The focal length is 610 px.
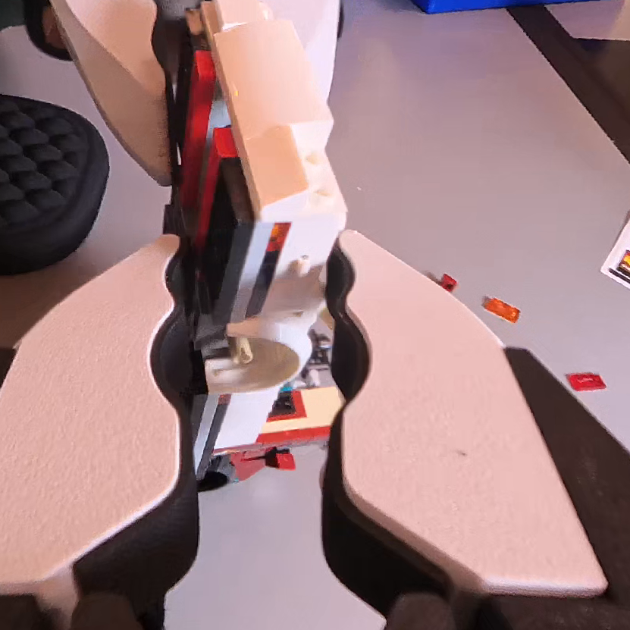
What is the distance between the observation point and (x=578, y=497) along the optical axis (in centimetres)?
7.6

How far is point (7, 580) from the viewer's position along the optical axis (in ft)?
0.203

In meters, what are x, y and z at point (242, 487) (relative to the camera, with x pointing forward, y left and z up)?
(0.256, 0.031, -0.070)

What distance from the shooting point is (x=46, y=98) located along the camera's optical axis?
1.226ft

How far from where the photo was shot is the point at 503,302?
348 millimetres

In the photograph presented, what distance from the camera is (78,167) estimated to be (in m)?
0.318

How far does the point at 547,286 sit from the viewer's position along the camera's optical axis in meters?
0.367

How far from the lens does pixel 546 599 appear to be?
66 millimetres

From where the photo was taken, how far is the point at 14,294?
11.19 inches

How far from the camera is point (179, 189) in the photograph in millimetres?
137
